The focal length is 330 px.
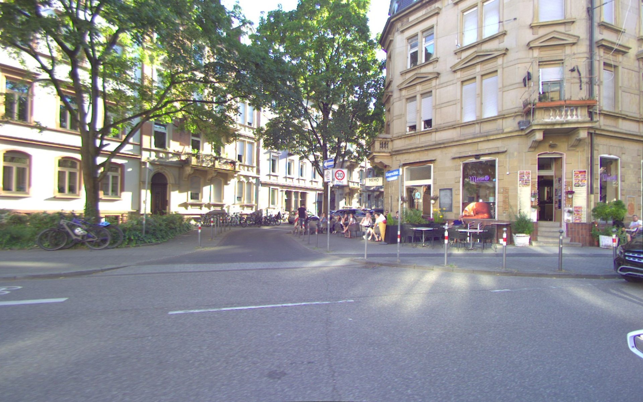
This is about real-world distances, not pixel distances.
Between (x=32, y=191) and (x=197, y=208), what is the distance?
35.3ft

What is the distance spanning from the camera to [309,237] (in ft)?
54.6

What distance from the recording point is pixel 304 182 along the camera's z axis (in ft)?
131

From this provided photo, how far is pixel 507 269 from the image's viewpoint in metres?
8.53

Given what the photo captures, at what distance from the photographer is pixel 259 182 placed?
110ft

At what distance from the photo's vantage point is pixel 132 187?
23213 mm

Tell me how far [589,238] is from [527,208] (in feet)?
8.48

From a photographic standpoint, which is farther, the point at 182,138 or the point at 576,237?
the point at 182,138

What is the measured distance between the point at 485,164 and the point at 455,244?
753 cm

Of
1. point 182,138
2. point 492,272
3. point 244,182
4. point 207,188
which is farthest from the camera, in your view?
point 244,182

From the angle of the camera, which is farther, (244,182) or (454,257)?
(244,182)

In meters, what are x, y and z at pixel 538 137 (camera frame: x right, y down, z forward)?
(8.65, -2.57, 13.33)

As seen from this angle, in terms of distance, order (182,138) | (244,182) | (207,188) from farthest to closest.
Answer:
(244,182) > (207,188) > (182,138)

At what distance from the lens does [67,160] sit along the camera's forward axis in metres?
20.6

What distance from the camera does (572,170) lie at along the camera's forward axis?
1380cm

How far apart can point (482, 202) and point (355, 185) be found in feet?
107

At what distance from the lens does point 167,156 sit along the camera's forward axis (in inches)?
991

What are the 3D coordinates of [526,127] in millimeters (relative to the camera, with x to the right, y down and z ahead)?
(8354, -3016, 13578)

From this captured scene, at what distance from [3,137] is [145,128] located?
7699mm

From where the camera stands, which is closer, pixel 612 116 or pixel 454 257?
pixel 454 257

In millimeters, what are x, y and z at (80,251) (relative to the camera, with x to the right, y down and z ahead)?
(-7394, 1388, 10001)

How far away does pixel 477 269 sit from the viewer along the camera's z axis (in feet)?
28.5

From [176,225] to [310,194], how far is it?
25553 mm
